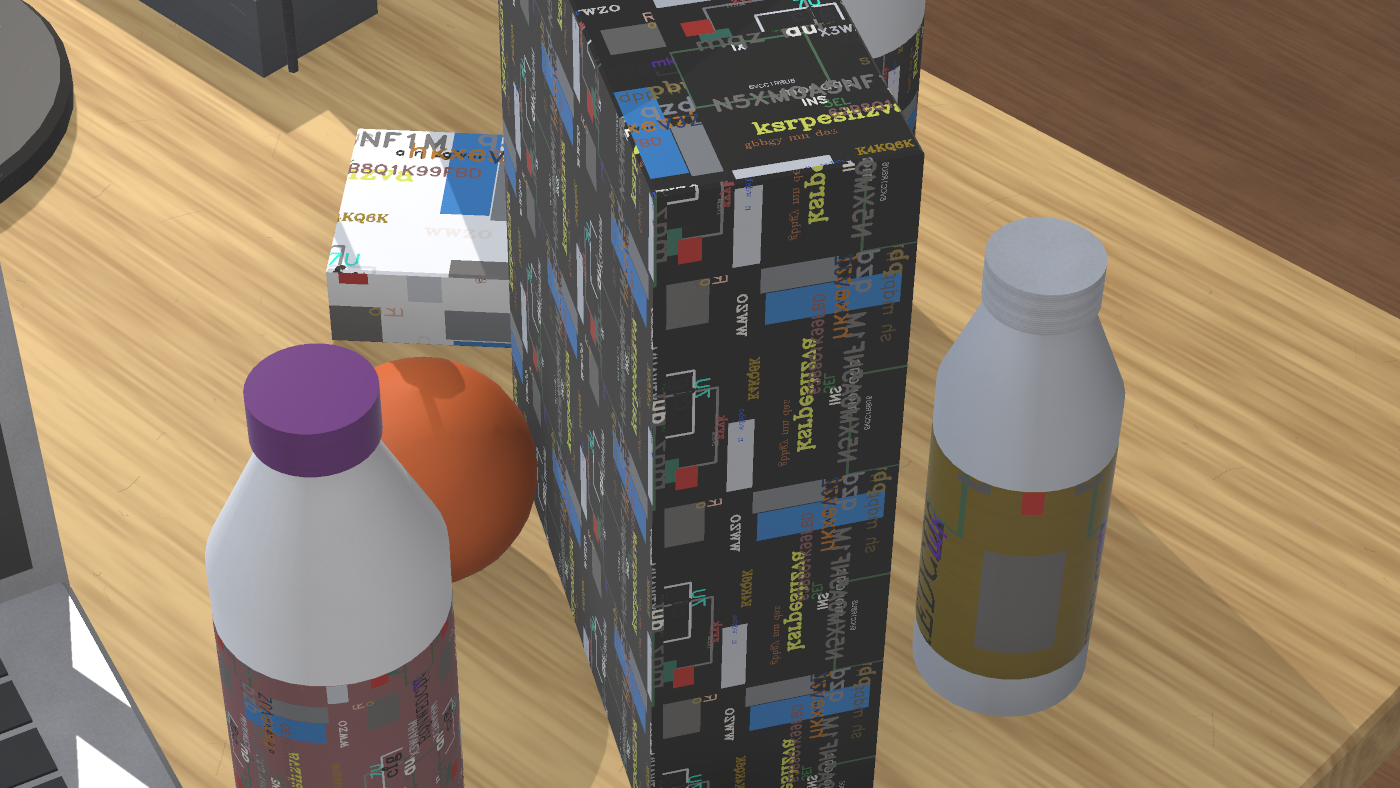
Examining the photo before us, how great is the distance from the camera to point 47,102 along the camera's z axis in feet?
3.240

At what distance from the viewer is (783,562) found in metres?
0.719

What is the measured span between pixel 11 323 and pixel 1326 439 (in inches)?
15.23

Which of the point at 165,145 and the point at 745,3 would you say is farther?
the point at 165,145

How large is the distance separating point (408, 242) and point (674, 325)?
0.886 feet

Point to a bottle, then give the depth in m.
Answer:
[1020,477], 0.752 m

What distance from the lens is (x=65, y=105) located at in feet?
3.253

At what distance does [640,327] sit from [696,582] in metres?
0.076

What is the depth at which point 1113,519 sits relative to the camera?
87.0 cm

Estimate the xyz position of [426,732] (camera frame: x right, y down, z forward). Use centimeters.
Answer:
(-6.5, 8.1, 71.2)

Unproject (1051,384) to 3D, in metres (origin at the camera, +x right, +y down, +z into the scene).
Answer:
(0.087, -0.002, 0.739)

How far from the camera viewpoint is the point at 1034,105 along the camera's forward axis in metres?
2.458

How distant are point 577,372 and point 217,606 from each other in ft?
0.397

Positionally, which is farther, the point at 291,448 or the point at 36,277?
the point at 36,277

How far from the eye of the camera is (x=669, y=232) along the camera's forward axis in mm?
640

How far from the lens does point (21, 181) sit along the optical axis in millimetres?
971

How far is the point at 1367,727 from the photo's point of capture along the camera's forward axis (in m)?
0.813
